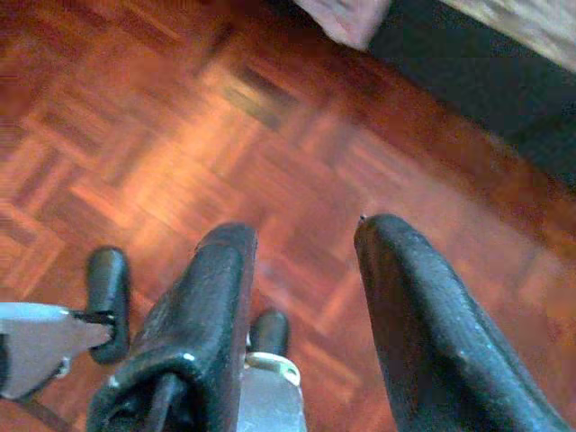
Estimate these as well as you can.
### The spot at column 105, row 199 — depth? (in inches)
The depth is 26.5 inches.

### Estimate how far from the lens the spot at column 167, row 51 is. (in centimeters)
Depth: 70.2 centimeters.

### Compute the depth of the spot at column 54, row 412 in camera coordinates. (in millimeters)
It's 651 millimeters away.

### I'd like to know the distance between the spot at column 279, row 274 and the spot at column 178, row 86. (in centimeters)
That's roughly 40.8 centimeters.

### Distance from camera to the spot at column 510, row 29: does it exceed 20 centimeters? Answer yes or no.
yes

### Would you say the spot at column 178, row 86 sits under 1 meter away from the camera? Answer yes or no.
yes

